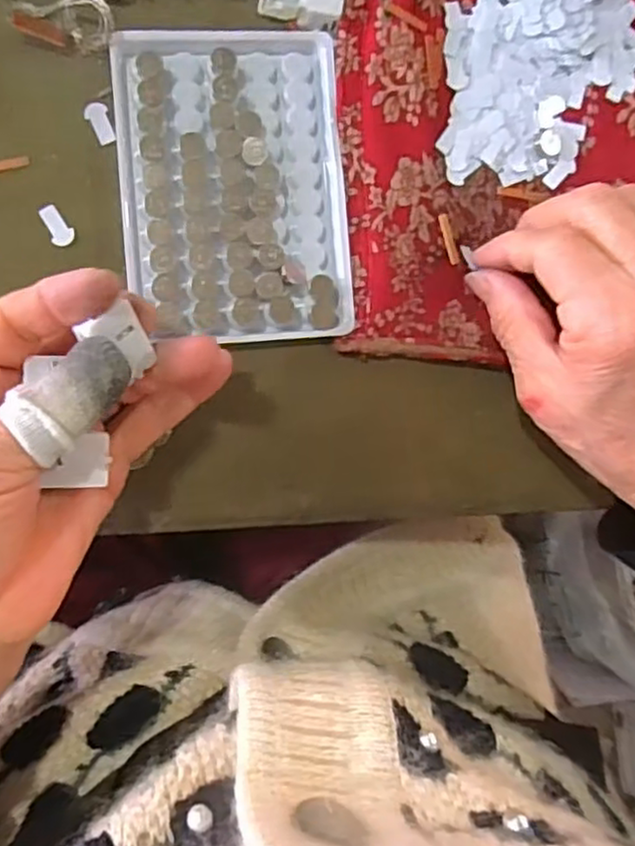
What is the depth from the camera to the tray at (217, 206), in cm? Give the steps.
Edges: (231, 31), (231, 345)
Physical size parallel to the image plane ~ 13.1 cm
Apparent size = 345 - 31 = 314 px
Focal length ~ 690 px
Distance = focal length * physical size / apparent size = 690 * 13.1 / 314 = 28.8 cm
